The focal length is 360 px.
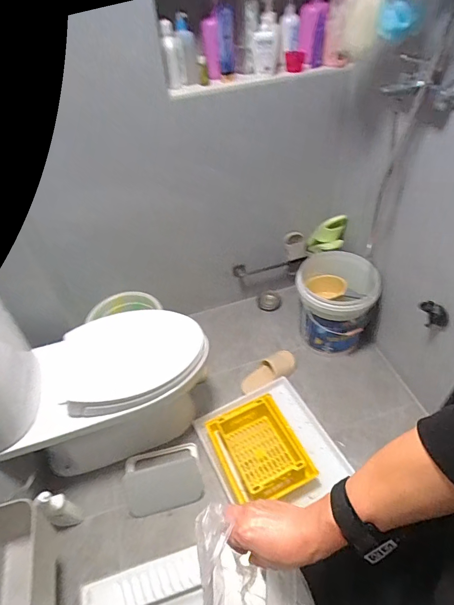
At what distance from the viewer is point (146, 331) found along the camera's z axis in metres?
1.23

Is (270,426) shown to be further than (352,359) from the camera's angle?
No

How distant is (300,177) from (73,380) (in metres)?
1.10

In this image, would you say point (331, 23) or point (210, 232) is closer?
point (331, 23)

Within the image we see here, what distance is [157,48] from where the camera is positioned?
1.06m

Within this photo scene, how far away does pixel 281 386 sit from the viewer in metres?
1.42

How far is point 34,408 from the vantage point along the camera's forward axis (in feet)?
3.52

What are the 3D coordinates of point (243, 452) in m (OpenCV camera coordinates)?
(0.055, 0.519, 1.260)

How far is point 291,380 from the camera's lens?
144.1 centimetres

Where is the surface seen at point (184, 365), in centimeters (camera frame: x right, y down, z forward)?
(-13.6, 20.0, 116.1)

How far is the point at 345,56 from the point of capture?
1121 mm

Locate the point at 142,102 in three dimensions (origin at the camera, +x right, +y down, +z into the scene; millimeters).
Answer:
(-278, -658, 1201)

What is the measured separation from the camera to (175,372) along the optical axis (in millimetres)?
1165

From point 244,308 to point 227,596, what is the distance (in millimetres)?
1271

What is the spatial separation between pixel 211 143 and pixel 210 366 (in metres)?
0.86

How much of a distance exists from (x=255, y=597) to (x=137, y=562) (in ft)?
2.42

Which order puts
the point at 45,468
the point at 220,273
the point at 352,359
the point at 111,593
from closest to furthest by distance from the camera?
the point at 111,593
the point at 45,468
the point at 352,359
the point at 220,273

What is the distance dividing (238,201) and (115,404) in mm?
945

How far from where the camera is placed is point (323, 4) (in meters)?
1.05

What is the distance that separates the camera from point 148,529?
115.8 centimetres

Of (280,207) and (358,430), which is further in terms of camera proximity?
(280,207)

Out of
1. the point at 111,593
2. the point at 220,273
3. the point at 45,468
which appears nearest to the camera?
the point at 111,593

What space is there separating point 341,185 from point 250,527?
4.232ft
